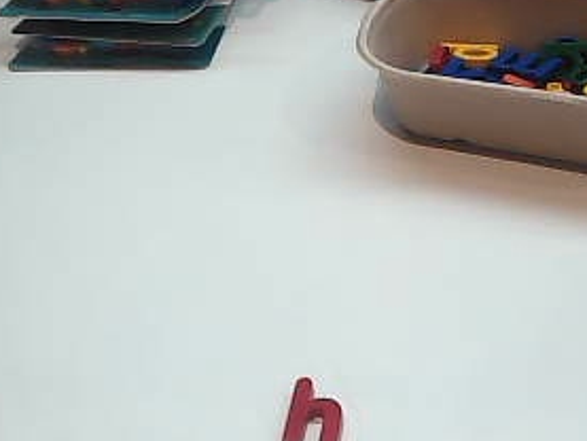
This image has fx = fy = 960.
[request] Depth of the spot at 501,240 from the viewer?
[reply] approx. 427 mm
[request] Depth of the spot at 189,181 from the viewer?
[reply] approx. 485 mm
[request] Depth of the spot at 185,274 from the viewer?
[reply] approx. 433 mm
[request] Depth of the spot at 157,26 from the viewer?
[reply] approx. 574 mm
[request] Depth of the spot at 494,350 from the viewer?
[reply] approx. 380 mm
